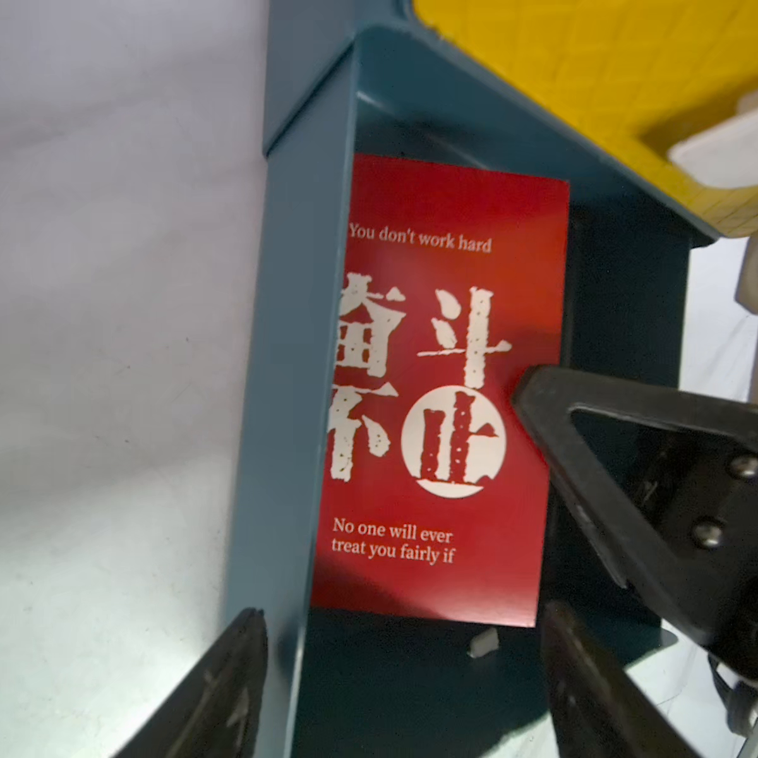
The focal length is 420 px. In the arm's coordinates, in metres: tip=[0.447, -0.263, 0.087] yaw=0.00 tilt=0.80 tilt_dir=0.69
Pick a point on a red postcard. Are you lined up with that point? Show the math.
Red postcard: at (451, 298)
Spot straight below the gripper: (273, 537)
Error right in the picture ≈ 0.052 m
Error up in the picture ≈ 0.077 m
Picture right, in the arm's axes = (cos(yaw), sin(yaw)) = (cos(0.00), sin(0.00)) = (1.000, 0.000)
Picture up, in the arm's axes = (-sin(yaw), cos(yaw)) = (0.000, 1.000)
Move = error right · picture right + error up · picture up = 0.052 · (1.000, 0.000) + 0.077 · (0.000, 1.000) = (0.052, 0.077) m
Target = tip + move = (0.447, -0.263) + (0.052, 0.077) = (0.499, -0.186) m
Length of the move = √(0.052² + 0.077²) = 0.093 m
Lined up (within 0.02 m)? 0.093 ≥ 0.02, so no
